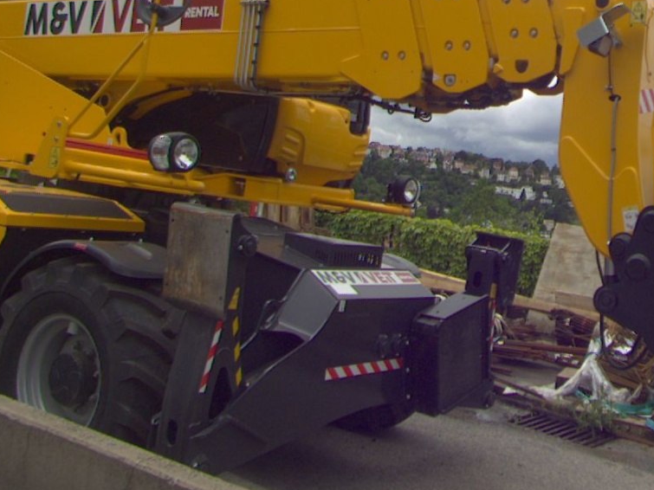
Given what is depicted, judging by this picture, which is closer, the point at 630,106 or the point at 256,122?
the point at 630,106

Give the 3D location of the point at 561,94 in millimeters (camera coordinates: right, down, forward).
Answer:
(997, -618, 3531)

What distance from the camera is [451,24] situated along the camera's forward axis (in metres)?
4.00

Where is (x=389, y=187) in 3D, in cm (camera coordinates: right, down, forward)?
(41, -36, 558)

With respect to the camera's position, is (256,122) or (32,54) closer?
(256,122)

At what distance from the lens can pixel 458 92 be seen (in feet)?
13.0

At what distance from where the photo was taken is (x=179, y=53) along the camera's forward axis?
16.9ft

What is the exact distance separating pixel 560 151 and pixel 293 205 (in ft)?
7.46

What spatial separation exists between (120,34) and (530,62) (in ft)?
9.06

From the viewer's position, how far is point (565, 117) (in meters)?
3.66

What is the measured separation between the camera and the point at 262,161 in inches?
213

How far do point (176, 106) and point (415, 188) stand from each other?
1622mm

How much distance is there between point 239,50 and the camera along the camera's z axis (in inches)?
189

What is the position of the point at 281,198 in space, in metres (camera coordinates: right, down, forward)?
(-0.26, -0.28, 5.46)

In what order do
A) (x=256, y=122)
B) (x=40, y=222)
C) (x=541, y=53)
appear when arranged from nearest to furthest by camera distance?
(x=541, y=53) → (x=40, y=222) → (x=256, y=122)

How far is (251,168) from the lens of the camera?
5.41m

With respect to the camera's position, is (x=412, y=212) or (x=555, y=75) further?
(x=412, y=212)

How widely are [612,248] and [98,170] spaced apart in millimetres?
2421

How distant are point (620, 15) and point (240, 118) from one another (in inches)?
105

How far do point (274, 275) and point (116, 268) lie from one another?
0.77m

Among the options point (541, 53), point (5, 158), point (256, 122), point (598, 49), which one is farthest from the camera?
point (5, 158)

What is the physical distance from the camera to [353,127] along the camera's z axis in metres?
5.78

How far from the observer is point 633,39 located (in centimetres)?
347
